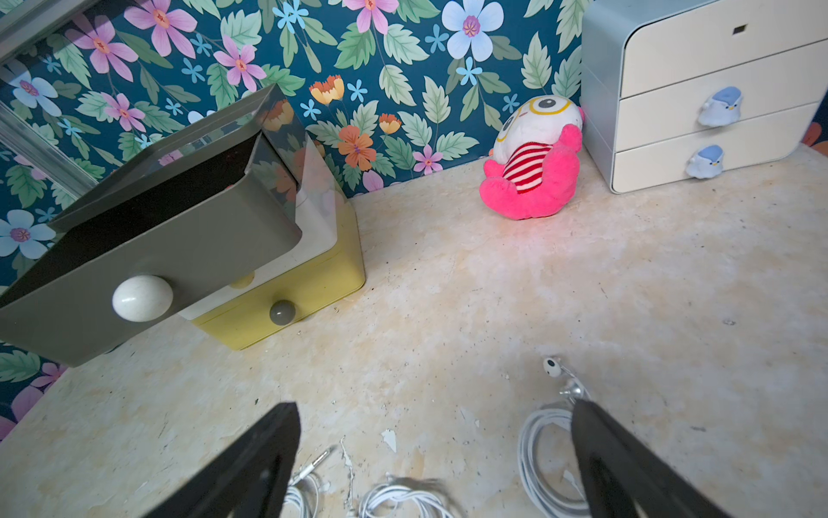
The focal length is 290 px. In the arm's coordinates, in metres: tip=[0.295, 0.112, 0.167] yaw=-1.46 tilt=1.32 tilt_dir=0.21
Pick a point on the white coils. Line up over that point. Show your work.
White coils: at (537, 453)
Where the gripper would land: (511, 512)
Gap right in the image ≈ 0.026 m
Gap up in the image ≈ 0.030 m
Image right, in the arm's axes = (cos(yaw), sin(yaw)) = (cos(-1.46), sin(-1.46)) = (0.111, -0.994)
Image up, in the arm's axes = (-sin(yaw), cos(yaw)) = (0.994, 0.111)
Move = gap right * image right + gap up * image up = 0.026 * (0.111, -0.994) + 0.030 * (0.994, 0.111) = (0.033, -0.023) m
New position = tip + move = (0.295, 0.112) + (0.033, -0.023) = (0.328, 0.089) m
Distance to move = sqrt(0.033^2 + (-0.023)^2) = 0.040 m
Lined up before moving (within 0.02 m)? 0.040 >= 0.02, so no
